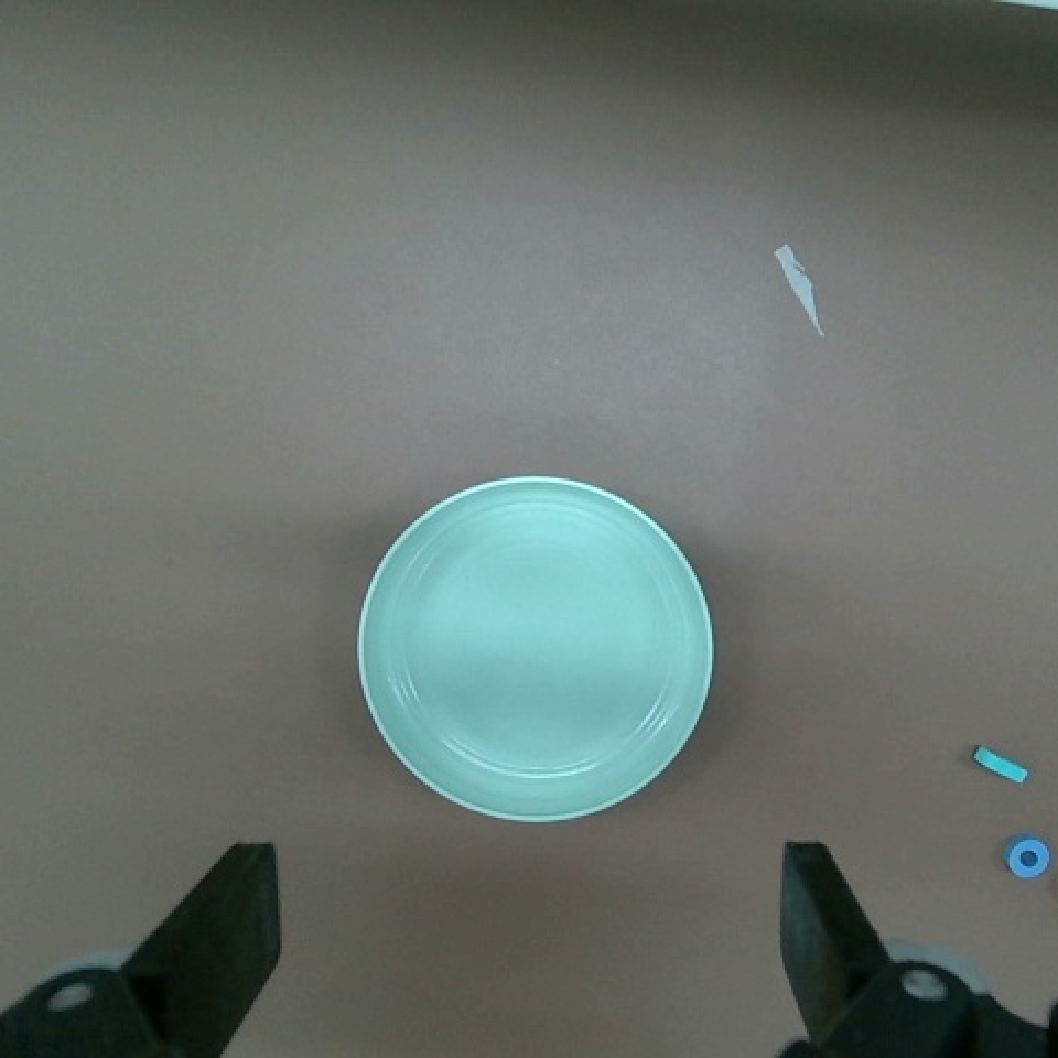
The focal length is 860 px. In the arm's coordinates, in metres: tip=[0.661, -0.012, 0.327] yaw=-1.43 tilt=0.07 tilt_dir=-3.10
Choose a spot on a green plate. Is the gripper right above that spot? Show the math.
Green plate: at (534, 649)
Where the gripper would land: (572, 558)
Gap right in the image ≈ -0.024 m
Gap up in the image ≈ -0.053 m
Image right, in the arm's axes = (cos(yaw), sin(yaw)) = (cos(-1.43), sin(-1.43)) = (0.140, -0.990)
Image up, in the arm's axes = (-sin(yaw), cos(yaw)) = (0.990, 0.140)
Move = gap right × image right + gap up × image up = -0.024 × (0.140, -0.990) + (-0.053) × (0.990, 0.140) = (-0.056, 0.016) m
New position = tip + move = (0.661, -0.012) + (-0.056, 0.016) = (0.605, 0.004) m
Length of the move = √((-0.056)² + 0.016²) = 0.058 m
Lined up (within 0.02 m)? 0.058 ≥ 0.02, so no
